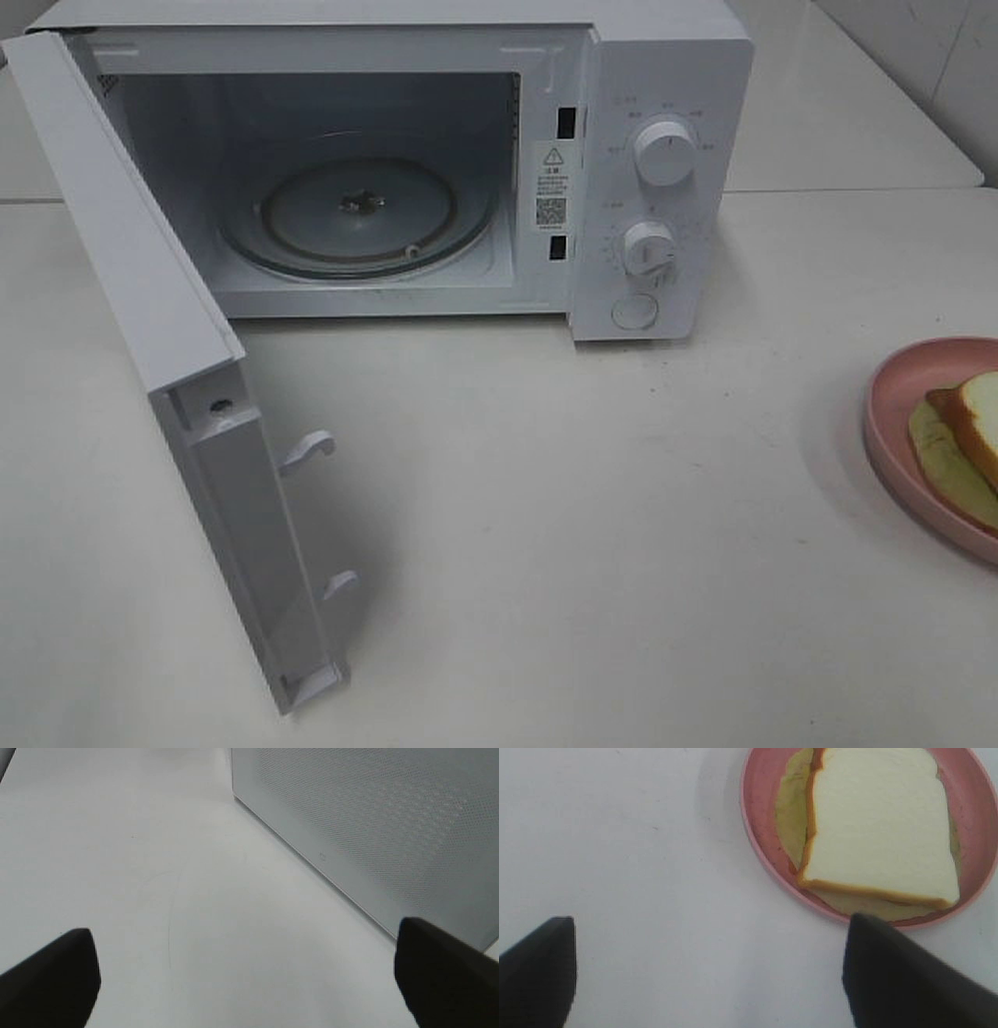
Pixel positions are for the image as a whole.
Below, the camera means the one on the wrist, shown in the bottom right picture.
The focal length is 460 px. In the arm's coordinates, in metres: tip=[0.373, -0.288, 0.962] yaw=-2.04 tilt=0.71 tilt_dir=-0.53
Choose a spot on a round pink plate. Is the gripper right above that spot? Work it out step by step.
Round pink plate: pixel (767, 764)
Spot straight below the gripper: (687, 975)
Error right in the image ≈ 0.065 m
Error up in the image ≈ 0.170 m
Image right, in the arm's axes = (cos(yaw), sin(yaw)) = (cos(-2.04), sin(-2.04)) = (-0.452, -0.892)
Image up, in the arm's axes = (-sin(yaw), cos(yaw)) = (0.892, -0.452)
Move = error right × image right + error up × image up = 0.065 × (-0.452, -0.892) + 0.170 × (0.892, -0.452) = (0.122, -0.135) m
New position = tip + move = (0.373, -0.288) + (0.122, -0.135) = (0.495, -0.423) m
Distance to move = √(0.122² + (-0.135)²) = 0.182 m
Lined up (within 0.02 m)? 0.182 ≥ 0.02, so no
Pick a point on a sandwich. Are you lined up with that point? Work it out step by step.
Sandwich: pixel (881, 819)
Spot straight below the gripper: (687, 975)
Error right in the image ≈ 0.138 m
Error up in the image ≈ 0.107 m
Image right, in the arm's axes = (cos(yaw), sin(yaw)) = (cos(-2.04), sin(-2.04)) = (-0.452, -0.892)
Image up, in the arm's axes = (-sin(yaw), cos(yaw)) = (0.892, -0.452)
Move = error right × image right + error up × image up = 0.138 × (-0.452, -0.892) + 0.107 × (0.892, -0.452) = (0.033, -0.171) m
New position = tip + move = (0.373, -0.288) + (0.033, -0.171) = (0.406, -0.459) m
Distance to move = √(0.033² + (-0.171)²) = 0.174 m
Lined up (within 0.02 m)? 0.174 ≥ 0.02, so no
